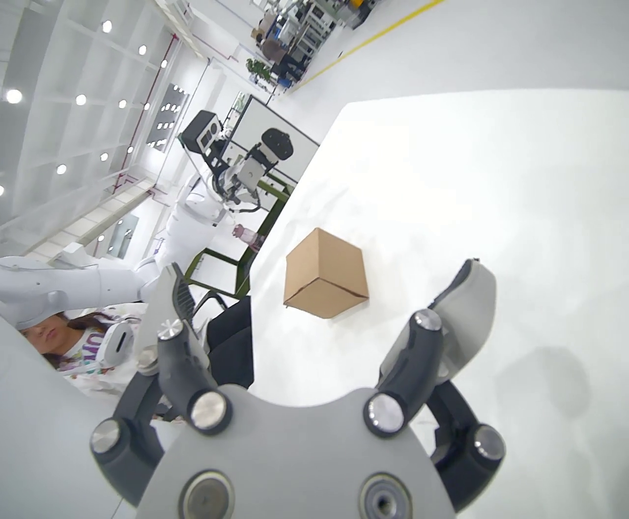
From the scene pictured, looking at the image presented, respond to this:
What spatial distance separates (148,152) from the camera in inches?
213.23

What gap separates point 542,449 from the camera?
122 mm

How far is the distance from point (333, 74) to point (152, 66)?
16.022ft

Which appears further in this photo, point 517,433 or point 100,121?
point 100,121

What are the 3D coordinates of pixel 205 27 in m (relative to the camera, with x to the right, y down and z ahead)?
(-2.343, -4.742, 4.805)

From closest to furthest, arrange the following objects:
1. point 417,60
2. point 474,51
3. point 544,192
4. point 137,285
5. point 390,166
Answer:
1. point 544,192
2. point 390,166
3. point 137,285
4. point 474,51
5. point 417,60

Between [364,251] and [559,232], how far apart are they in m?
0.214

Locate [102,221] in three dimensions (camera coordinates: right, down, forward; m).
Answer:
(-4.496, -0.497, 4.796)

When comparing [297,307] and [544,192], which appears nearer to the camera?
[544,192]

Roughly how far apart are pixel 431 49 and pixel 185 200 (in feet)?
6.240

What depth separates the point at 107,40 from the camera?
3.856m

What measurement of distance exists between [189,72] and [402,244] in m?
7.050

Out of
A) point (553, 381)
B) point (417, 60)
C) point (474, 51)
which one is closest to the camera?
point (553, 381)

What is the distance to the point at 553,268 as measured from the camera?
15.6 cm

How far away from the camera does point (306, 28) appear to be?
3.797m

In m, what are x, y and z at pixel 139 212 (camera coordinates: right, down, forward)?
(-3.803, -0.720, 5.021)

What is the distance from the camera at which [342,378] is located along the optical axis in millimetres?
287

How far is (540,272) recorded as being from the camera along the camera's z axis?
162mm

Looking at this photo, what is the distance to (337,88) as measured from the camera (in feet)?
8.801

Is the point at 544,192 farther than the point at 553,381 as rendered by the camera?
Yes

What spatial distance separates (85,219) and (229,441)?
21.923 feet

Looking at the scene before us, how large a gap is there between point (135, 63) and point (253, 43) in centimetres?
281.3

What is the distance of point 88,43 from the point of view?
11.704 feet
